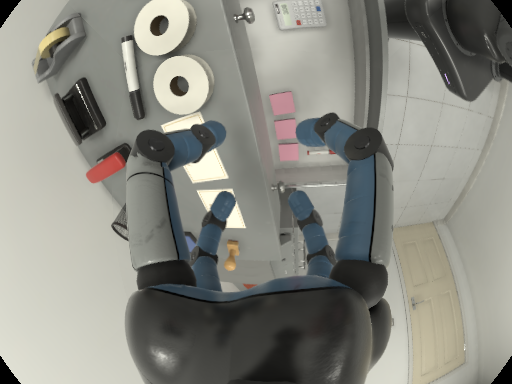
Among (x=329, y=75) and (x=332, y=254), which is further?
(x=329, y=75)

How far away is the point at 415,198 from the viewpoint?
146.3 cm

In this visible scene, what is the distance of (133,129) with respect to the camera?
0.261 meters

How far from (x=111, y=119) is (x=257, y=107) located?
291 millimetres

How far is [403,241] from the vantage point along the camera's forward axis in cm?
166.6

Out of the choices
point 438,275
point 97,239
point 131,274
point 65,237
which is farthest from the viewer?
point 438,275

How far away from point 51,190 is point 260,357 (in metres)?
0.510

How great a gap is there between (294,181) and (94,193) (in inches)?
26.57

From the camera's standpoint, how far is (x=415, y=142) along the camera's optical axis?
1059mm

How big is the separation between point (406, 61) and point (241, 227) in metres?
1.396

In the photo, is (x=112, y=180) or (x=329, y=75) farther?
(x=329, y=75)

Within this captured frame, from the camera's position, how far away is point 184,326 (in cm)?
3.0

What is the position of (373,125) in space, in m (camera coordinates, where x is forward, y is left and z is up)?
(0.432, -0.342, 0.194)

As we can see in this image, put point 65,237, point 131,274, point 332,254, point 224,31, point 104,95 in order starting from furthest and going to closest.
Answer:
point 131,274 → point 65,237 → point 104,95 → point 224,31 → point 332,254

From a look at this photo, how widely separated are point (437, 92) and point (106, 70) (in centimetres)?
176.3

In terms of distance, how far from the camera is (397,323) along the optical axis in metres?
1.069

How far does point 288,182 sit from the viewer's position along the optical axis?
27.45 inches

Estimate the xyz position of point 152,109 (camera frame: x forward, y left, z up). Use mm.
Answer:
(233, 161, 128)

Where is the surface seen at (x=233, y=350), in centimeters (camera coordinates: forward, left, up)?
(2.3, 0.4, -2.7)

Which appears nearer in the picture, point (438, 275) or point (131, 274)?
point (131, 274)

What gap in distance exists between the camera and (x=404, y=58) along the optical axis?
0.668 meters

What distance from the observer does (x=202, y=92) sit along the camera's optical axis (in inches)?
7.59

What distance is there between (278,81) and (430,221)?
8.940ft
